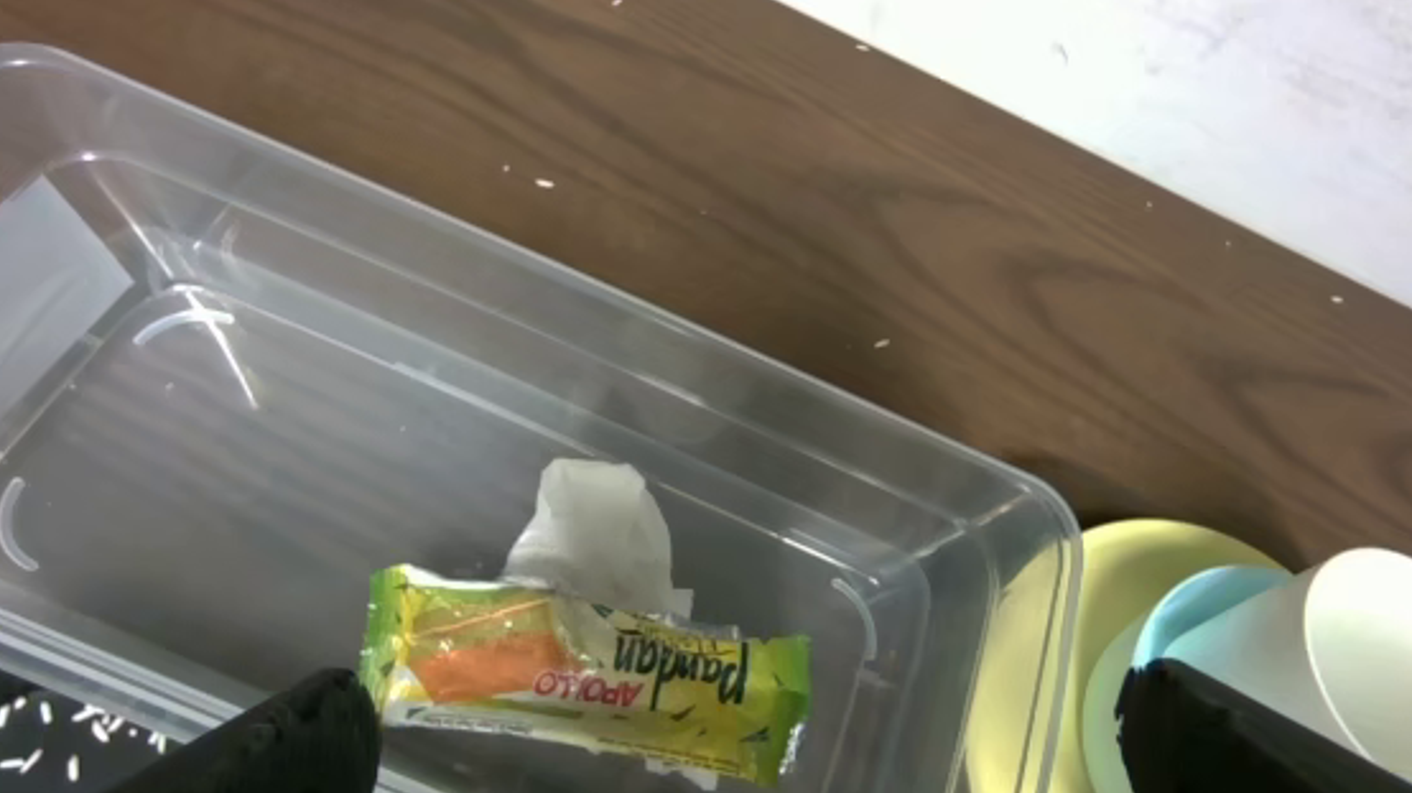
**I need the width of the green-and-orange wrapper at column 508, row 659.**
1.6 inches.

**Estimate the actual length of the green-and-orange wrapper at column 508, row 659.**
5.1 inches.

